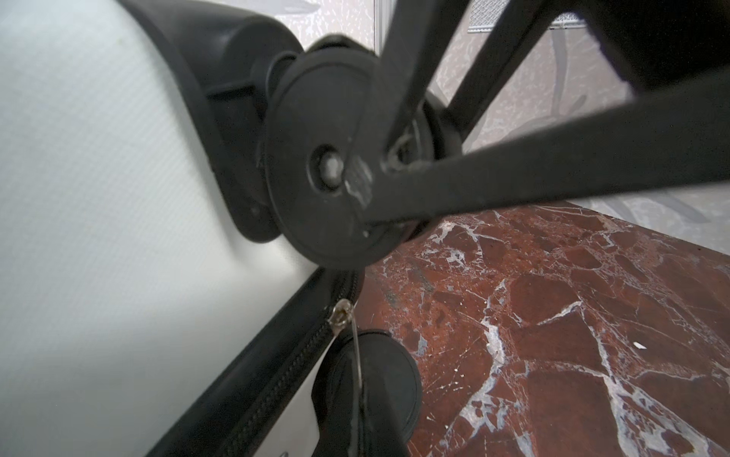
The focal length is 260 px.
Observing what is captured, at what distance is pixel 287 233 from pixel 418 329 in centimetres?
18.4

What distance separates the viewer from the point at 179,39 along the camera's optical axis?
2.43 inches

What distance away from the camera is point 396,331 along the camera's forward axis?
0.228m

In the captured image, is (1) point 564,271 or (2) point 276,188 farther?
(1) point 564,271

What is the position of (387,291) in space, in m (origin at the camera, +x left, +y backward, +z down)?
(-0.024, -0.263, 0.061)

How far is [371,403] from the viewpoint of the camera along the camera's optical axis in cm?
7.1

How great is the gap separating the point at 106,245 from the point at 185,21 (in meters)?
0.054

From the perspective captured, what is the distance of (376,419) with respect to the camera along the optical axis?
6.5 cm

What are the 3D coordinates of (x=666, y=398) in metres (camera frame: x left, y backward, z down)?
(-0.213, -0.180, 0.112)

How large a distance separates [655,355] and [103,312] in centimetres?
33.1

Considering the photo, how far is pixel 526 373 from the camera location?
197 millimetres

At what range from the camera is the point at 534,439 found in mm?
165

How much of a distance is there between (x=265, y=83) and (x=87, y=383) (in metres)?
0.079

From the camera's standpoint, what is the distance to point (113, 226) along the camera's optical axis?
0.052 metres

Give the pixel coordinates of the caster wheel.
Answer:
(316, 198)

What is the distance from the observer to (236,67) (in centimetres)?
7.3

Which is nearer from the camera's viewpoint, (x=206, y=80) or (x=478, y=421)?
(x=206, y=80)

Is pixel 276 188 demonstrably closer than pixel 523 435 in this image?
Yes
